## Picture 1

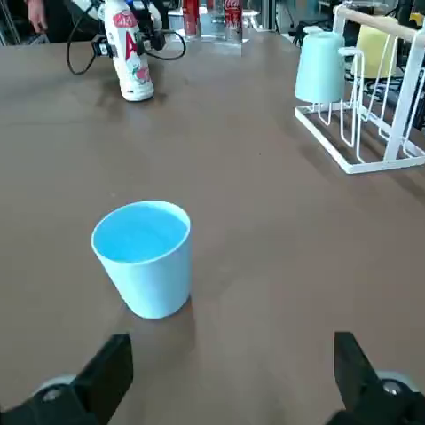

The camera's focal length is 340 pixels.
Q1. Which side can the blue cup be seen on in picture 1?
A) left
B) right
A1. B)

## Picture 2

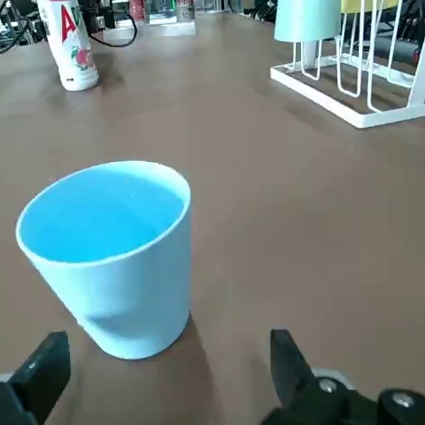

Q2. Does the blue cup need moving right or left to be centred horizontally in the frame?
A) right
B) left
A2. A)

